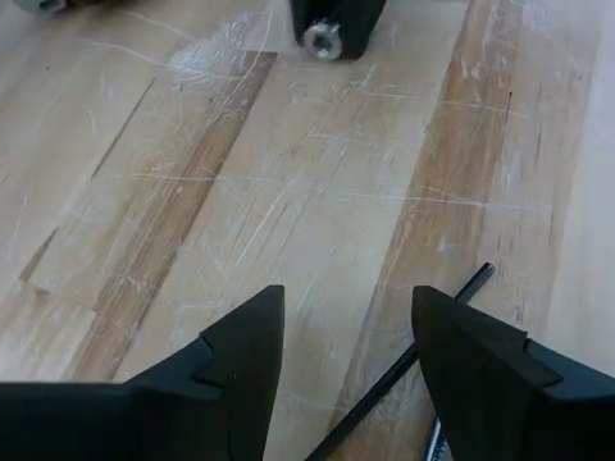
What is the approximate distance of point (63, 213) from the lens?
0.168 meters

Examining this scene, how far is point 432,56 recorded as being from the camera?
0.492 feet

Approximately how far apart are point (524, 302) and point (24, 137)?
219 millimetres

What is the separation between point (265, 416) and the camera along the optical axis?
0.084m

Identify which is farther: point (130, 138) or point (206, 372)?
point (130, 138)

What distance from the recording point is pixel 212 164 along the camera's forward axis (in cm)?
15.7

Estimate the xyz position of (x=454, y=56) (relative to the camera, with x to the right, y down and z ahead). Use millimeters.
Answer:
(52, -62, 147)

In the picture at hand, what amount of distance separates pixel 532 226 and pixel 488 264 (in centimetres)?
1.7

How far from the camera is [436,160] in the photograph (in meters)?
0.133

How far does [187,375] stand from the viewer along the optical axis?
6.2cm

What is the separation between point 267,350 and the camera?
83 mm

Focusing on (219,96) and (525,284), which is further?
(219,96)

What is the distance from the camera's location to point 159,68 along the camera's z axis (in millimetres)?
188

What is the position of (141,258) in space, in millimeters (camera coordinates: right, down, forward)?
(-60, 10, 149)

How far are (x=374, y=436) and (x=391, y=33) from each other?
14.0 centimetres

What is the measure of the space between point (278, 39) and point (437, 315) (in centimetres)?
13.8

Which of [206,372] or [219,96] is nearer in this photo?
[206,372]
